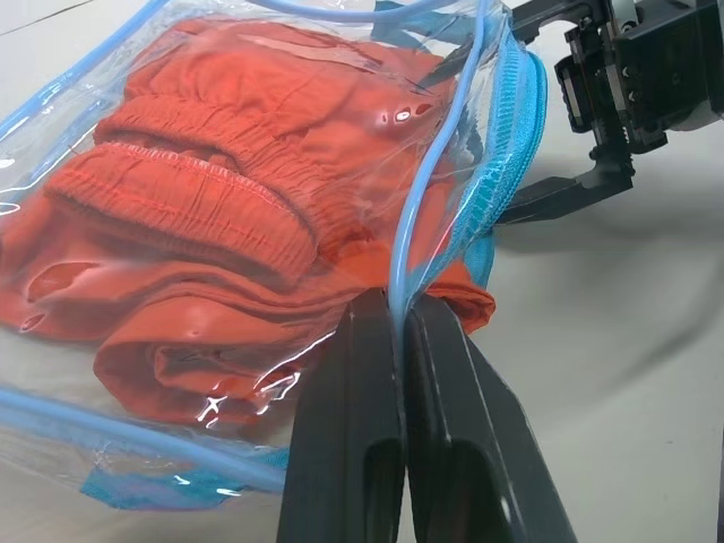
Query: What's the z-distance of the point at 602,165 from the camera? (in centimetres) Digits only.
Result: 18.8
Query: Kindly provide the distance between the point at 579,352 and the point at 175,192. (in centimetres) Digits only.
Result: 15.9
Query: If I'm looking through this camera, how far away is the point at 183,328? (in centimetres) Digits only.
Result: 11.7
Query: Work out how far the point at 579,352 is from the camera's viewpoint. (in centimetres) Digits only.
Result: 17.5
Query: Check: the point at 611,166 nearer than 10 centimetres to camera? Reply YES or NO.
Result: NO
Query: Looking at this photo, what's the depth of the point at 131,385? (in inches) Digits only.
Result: 4.9
